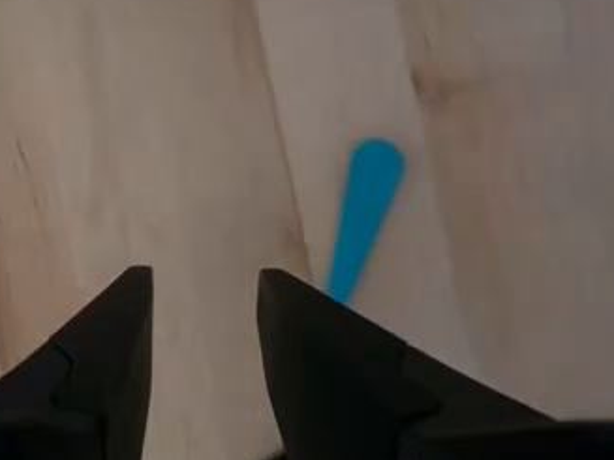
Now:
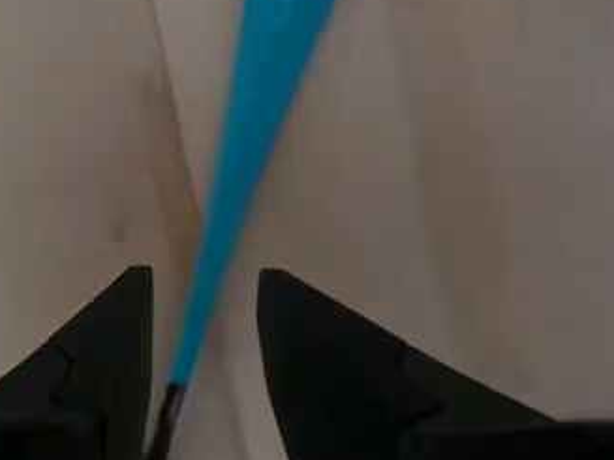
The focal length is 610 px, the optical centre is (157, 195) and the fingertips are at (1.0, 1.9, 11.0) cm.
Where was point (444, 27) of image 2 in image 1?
[475, 197]
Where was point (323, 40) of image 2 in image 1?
[396, 202]
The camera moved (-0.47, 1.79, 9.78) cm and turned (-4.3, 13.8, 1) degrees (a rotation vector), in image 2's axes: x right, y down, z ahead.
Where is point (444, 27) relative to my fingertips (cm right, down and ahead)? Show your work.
In image 1: (475, 197)
Lens distortion: small
Without the rotation = (475, 197) rotated by (4.3, -13.8, -1) degrees = (306, 149)
Shift in x = 306 − 444 = -138 px
Pixels from centre = 306 − 157 = 149 px
Depth = (focal length × move right − pixels from centre × move ahead) ÷ shift = (610 × (-0.47) − 149 × 9.78) ÷ (-138) = (-286.7 − 1457.22) ÷ (-138) = -1743.92 ÷ (-138) = 12.6 cm
Right of the camera = (x − centre x) × depth ÷ focal length = (444 − 157) × 12.6 ÷ 610 = 5.9 cm
Down from the camera = (y − centre y) × depth ÷ focal length = (27 − 195) × 12.6 ÷ 610 = -3.5 cm
From the fingertips = (right, down, depth) − fingertips = (5.9, -3.5, 12.6) − (1.0, 1.9, 11.0) = (4.9, -5.4, 1.6) cm
Between the fingers? no
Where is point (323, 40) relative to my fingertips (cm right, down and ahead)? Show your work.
In image 1: (396, 202)
Lens distortion: small
Without the rotation = (396, 202) rotated by (4.3, -13.8, -1) degrees = (238, 154)
Shift in y = 154 − 40 = 114 px
Pixels from centre = 154 − 195 = -41 px
Depth = (focal length × move down − pixels from centre × move ahead) ÷ shift = (610 × 1.79 − (-41) × 9.78) ÷ 114 = (1091.9 − (-400.98)) ÷ 114 = 1492.88 ÷ 114 = 13.1 cm
Right of the camera = (x − centre x) × depth ÷ focal length = (323 − 157) × 13.1 ÷ 610 = 3.6 cm
Down from the camera = (y − centre y) × depth ÷ focal length = (40 − 195) × 13.1 ÷ 610 = -3.3 cm
From the fingertips = (right, down, depth) − fingertips = (3.6, -3.3, 13.1) − (1.0, 1.9, 11.0) = (2.6, -5.2, 2.1) cm
Between the fingers? no
